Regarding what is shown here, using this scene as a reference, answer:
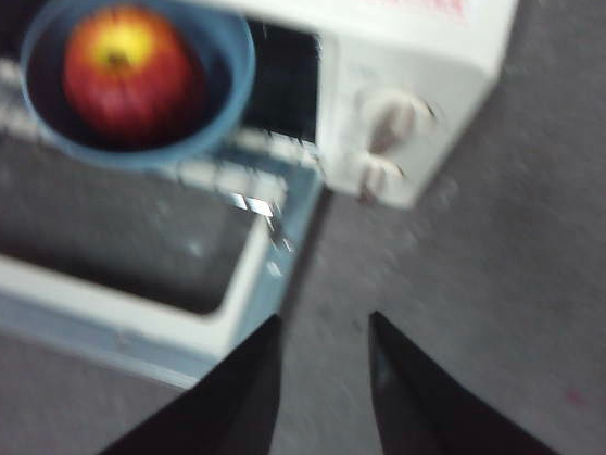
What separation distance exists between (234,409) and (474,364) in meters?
0.303

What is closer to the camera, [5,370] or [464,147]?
[5,370]

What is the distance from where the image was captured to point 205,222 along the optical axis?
1.229 ft

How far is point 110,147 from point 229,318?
0.126 metres

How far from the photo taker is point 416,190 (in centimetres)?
31.5

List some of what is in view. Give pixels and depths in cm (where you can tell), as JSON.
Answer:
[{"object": "bowl", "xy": [212, 116]}, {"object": "apple", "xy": [128, 67], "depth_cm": 25.4}]

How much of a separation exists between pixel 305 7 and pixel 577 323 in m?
0.302

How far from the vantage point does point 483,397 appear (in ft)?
1.114

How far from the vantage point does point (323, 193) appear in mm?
380

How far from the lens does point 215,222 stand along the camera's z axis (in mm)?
375

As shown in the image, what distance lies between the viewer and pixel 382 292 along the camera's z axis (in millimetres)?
359

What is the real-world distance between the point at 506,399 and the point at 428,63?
257mm

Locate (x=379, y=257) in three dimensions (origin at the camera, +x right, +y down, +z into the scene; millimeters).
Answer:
(58, 23, 366)

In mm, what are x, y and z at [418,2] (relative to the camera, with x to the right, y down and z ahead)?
(44, -86, 183)

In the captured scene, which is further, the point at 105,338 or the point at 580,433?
the point at 580,433

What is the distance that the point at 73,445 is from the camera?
33.4 cm

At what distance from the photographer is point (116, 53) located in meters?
0.252

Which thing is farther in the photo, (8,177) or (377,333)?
(8,177)
